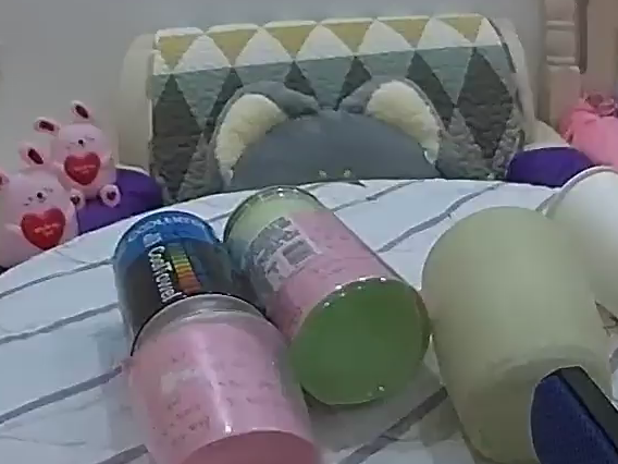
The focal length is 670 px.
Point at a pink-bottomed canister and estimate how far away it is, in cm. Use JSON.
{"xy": [223, 423], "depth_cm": 20.8}
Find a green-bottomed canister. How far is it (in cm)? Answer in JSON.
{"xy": [326, 308], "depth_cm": 27.0}
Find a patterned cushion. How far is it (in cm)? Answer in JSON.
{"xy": [332, 96], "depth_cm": 113.8}
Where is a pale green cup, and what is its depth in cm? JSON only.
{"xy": [511, 336], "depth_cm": 23.5}
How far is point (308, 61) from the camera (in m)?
1.17
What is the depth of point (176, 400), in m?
0.22
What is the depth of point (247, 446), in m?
0.20
